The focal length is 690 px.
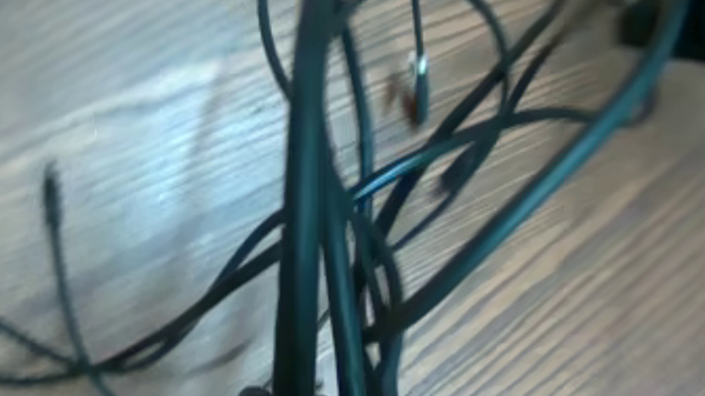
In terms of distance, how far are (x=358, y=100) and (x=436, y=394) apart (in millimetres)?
157

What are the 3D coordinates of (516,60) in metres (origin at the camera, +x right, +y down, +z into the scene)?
(0.091, -0.078, 0.391)

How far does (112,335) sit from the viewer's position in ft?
1.03

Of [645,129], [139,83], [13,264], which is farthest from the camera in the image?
[645,129]

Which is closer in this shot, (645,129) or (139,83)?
(139,83)

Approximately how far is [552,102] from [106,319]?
0.870ft

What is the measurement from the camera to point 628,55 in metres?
0.41

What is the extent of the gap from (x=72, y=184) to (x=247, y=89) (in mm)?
98

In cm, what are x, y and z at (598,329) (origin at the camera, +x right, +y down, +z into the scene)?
(13.2, 7.1, 38.3)

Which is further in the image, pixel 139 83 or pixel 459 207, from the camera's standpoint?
pixel 459 207

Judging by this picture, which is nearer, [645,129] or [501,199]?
[501,199]

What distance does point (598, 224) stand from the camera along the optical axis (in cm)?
39.1

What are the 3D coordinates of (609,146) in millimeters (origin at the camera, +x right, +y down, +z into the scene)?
(145, -30, 400)

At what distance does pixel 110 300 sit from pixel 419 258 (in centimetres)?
15.6

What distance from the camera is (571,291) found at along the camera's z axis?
381mm

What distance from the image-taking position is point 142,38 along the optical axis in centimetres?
33.4

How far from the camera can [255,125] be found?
344 millimetres

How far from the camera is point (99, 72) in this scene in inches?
12.87

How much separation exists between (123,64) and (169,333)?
134 millimetres

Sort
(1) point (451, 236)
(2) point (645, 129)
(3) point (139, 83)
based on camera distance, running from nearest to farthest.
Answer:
1. (3) point (139, 83)
2. (1) point (451, 236)
3. (2) point (645, 129)

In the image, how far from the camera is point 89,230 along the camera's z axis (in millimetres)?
316

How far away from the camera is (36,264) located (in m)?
0.31

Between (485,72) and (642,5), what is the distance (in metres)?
0.08
